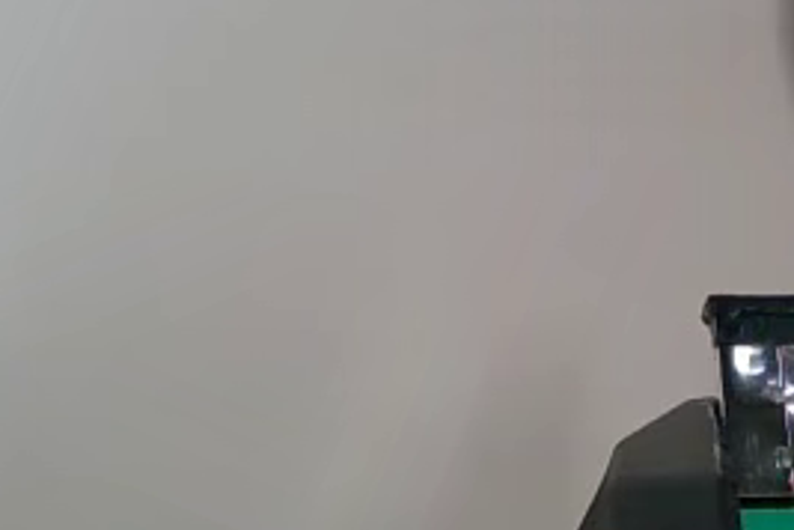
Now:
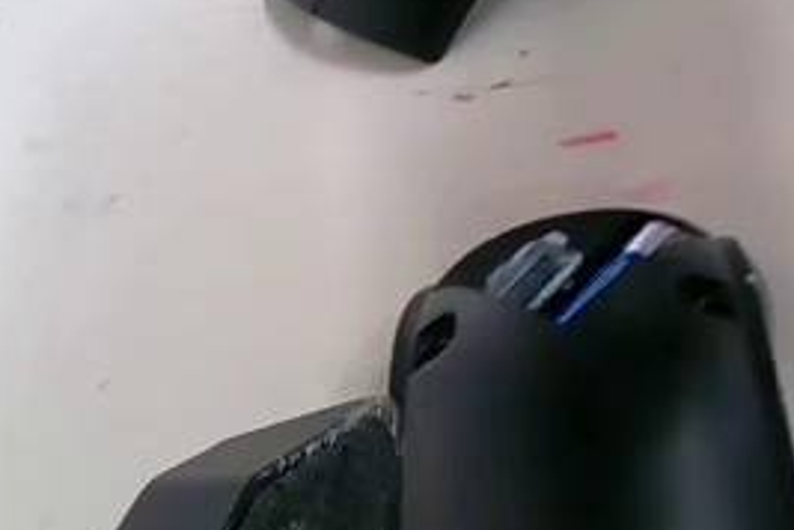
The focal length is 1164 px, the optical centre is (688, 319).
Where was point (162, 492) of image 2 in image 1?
on the gripper
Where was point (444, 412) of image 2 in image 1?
out of view
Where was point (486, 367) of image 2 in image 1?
out of view
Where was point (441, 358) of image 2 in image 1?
out of view
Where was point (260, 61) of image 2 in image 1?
out of view
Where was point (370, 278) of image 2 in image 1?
out of view
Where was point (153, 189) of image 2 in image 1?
out of view
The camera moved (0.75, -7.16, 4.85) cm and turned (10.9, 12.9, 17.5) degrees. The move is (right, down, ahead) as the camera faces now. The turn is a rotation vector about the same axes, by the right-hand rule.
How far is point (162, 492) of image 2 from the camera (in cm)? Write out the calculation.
Match in image 1: it moves with the camera, so can't triangulate
Depth ≈ 7.3 cm
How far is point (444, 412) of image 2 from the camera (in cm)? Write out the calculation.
Match in image 1: out of view, so can't triangulate
Depth ≈ 16.6 cm
